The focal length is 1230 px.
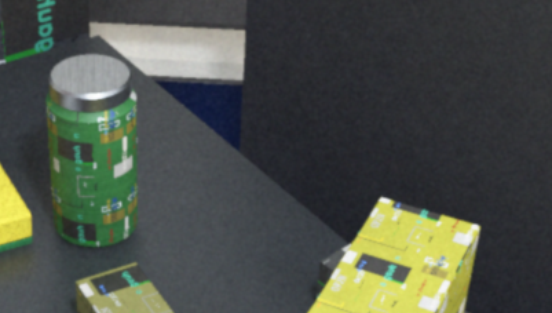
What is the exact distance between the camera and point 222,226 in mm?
955

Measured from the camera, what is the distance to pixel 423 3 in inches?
42.56

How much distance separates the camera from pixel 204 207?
38.35 inches

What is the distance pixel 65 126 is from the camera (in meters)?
0.860

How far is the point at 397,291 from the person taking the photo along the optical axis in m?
0.663

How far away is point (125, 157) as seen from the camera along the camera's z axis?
0.887 m

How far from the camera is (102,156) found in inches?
34.34

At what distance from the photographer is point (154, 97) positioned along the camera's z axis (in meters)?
1.105
